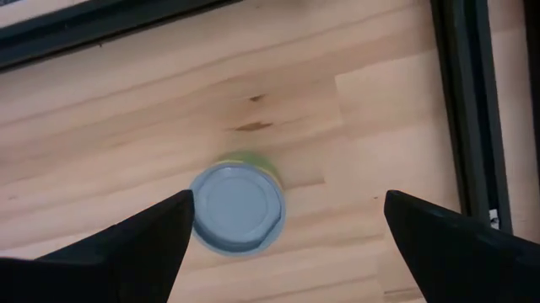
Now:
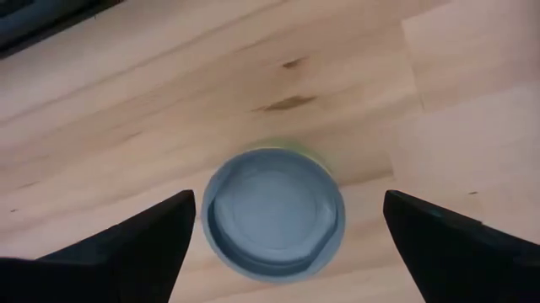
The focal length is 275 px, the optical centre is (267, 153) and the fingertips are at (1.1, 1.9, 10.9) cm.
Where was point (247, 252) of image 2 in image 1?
[215, 234]
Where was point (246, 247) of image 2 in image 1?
[215, 231]
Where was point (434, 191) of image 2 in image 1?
[351, 195]
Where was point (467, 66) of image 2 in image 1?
[378, 110]
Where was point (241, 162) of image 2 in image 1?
[214, 171]
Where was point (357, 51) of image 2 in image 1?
[303, 93]
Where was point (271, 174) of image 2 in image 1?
[234, 180]
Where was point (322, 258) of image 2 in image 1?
[267, 239]
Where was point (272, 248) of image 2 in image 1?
[234, 232]
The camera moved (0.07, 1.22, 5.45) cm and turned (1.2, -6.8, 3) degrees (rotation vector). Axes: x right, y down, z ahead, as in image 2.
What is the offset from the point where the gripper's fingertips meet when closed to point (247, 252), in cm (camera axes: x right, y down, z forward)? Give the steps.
In image 1: (215, 234)
Lens distortion: small
With the camera's turn undone = (215, 234) rotated by (-1.2, 6.8, -3) degrees = (252, 241)
Shift in y = 241 - 252 = -11 px
Pixels from centre = 241 - 153 = 88 px
Depth = (focal length * move down - pixels from centre * move ahead) / shift = (275 * 1.22 - 88 * 5.45) / (-11) = (335.5 - 479.6) / (-11) = -144.1 / (-11) = 13.1 cm
Right of the camera = (x - centre x) * depth / focal length = (247 - 267) * 13.1 / 275 = -1.0 cm
Down from the camera = (y - centre y) * depth / focal length = (252 - 153) * 13.1 / 275 = 4.7 cm
From the fingertips = (right, down, depth) - fingertips = (-1.0, 4.7, 13.1) - (1.1, 1.9, 10.9) = (-2.1, 2.8, 2.2) cm
Would closing now pinch that exact spot? no
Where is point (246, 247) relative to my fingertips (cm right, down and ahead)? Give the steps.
In image 1: (215, 231)
Lens distortion: small
With the camera's turn undone = (215, 231) rotated by (-1.2, 6.8, -3) degrees = (252, 238)
Shift in y = 238 - 247 = -9 px, too small to triangulate
Depth by eye: about 13.6 cm
Right of the camera = (x - centre x) * depth / focal length = (246 - 267) * 13.6 / 275 = -1.0 cm
Down from the camera = (y - centre y) * depth / focal length = (247 - 153) * 13.6 / 275 = 4.6 cm
From the fingertips = (right, down, depth) - fingertips = (-1.0, 4.6, 13.6) - (1.1, 1.9, 10.9) = (-2.1, 2.7, 2.7) cm
Would closing now pinch that exact spot? no
